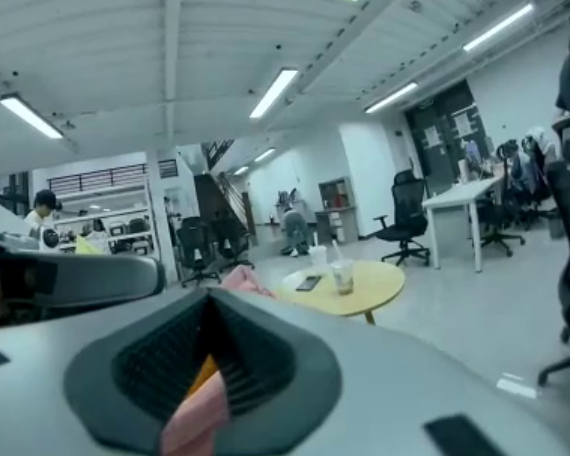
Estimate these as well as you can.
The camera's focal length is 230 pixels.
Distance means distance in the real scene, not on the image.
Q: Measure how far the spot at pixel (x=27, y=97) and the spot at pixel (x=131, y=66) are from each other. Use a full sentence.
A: The estimated distance from the spot at pixel (x=131, y=66) to the spot at pixel (x=27, y=97) is 138 cm.
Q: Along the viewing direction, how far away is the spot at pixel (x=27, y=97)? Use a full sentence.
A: The depth of the spot at pixel (x=27, y=97) is 120 cm.
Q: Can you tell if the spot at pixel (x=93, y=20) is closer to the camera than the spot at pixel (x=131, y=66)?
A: Yes
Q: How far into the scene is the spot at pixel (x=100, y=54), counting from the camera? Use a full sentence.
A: The depth of the spot at pixel (x=100, y=54) is 128 cm.
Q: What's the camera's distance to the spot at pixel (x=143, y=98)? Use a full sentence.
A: From the viewpoint of this photo, the spot at pixel (x=143, y=98) is 227 cm away.
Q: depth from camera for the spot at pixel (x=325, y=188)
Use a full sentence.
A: The z-distance from the camera to the spot at pixel (x=325, y=188) is 513 cm.
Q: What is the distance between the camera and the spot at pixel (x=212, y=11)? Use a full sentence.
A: The range from the camera to the spot at pixel (x=212, y=11) is 139 cm.
